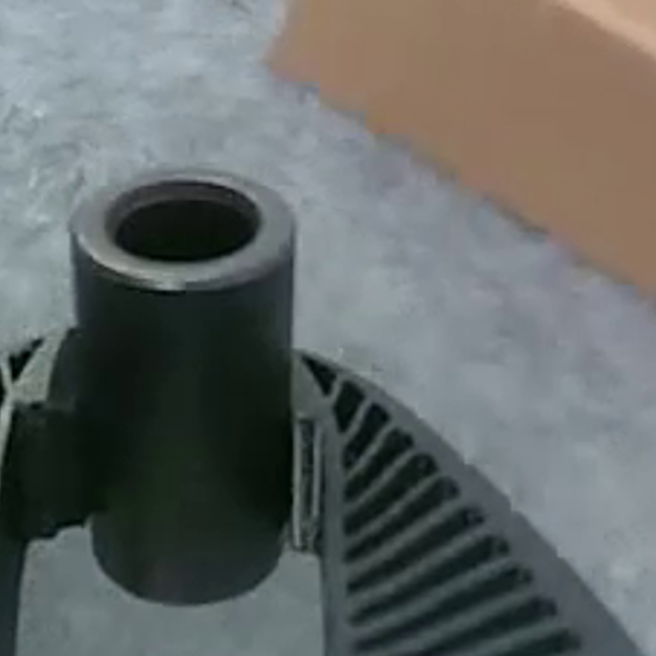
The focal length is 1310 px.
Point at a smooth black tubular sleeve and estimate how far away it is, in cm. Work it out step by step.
Location: (178, 239)
Endpoints: (177, 602), (185, 173)
Size in the image = √((185 − 177)² + (602 − 173)²) = 429 px
Actual size ≈ 4.2 cm
Distance = focal length × actual size ÷ size in the image = 1310 × 4.2 ÷ 429 = 12.8 cm
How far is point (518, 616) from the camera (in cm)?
9.3
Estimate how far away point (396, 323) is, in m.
0.312
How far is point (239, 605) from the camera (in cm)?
25.7
